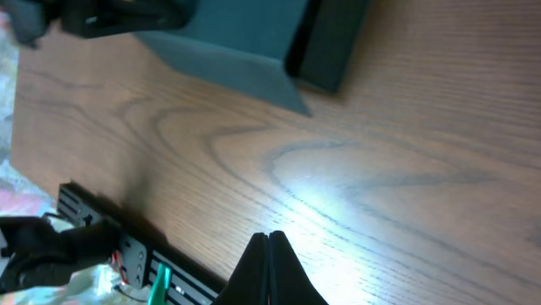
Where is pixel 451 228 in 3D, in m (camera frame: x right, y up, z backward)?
(0.144, -0.061, -0.228)

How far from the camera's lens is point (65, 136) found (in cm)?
57.2

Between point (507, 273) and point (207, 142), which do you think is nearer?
point (507, 273)

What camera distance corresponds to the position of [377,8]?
255mm

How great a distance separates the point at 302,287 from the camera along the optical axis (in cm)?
6.4

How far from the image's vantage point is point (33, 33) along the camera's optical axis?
183mm

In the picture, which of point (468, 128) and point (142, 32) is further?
point (142, 32)

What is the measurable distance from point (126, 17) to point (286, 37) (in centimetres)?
13.2

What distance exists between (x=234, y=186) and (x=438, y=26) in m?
0.256

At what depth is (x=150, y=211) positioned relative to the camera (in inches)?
16.77

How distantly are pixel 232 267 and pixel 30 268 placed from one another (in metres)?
0.242

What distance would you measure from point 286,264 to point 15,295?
16.23 inches

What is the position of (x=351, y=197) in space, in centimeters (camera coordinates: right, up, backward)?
(7.6, -4.2, -26.9)

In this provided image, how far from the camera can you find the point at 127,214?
0.458 m

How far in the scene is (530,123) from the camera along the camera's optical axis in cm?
20.3

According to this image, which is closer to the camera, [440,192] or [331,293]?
[440,192]

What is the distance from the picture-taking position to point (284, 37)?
0.617 ft
